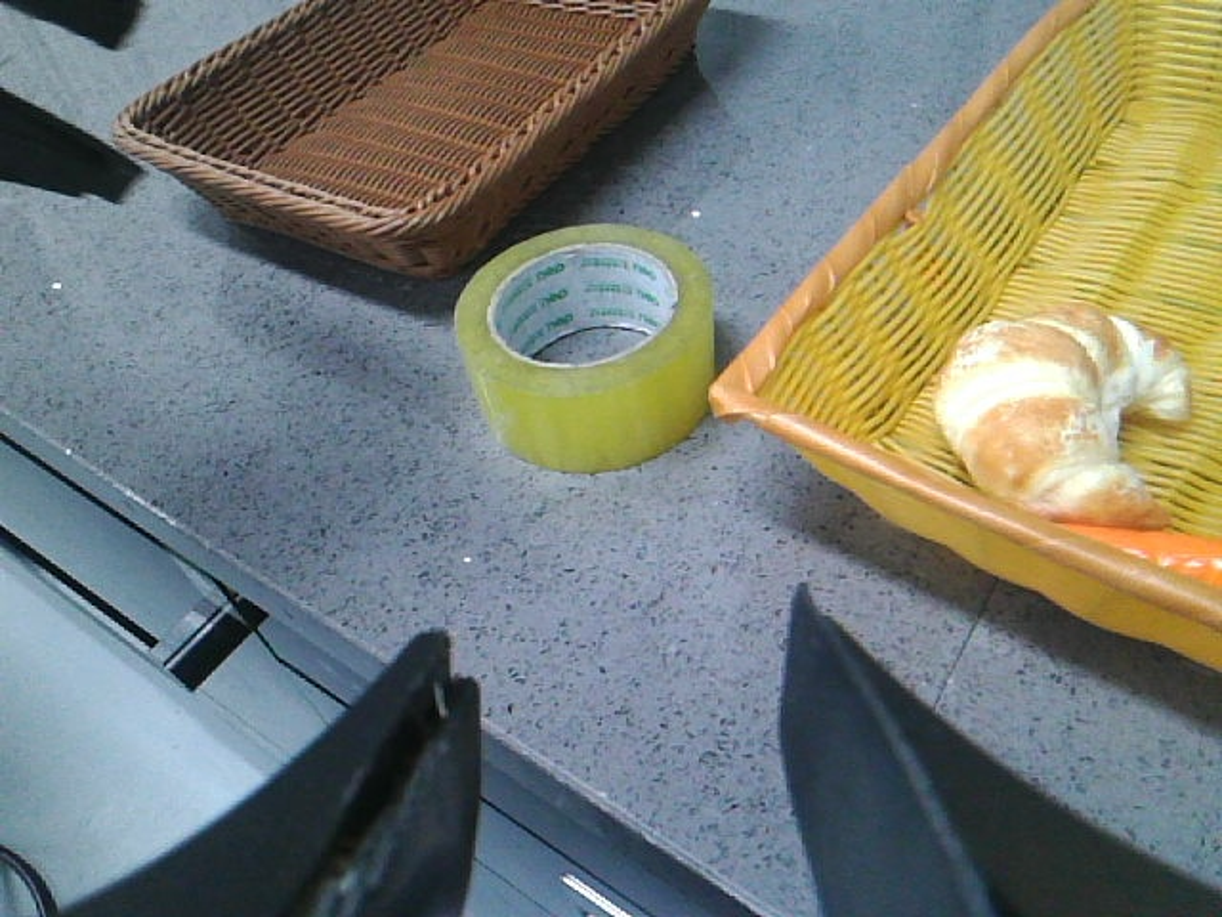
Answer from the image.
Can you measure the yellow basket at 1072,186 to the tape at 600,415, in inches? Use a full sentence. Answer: The segment joining the yellow basket at 1072,186 and the tape at 600,415 has a length of 10.9 inches.
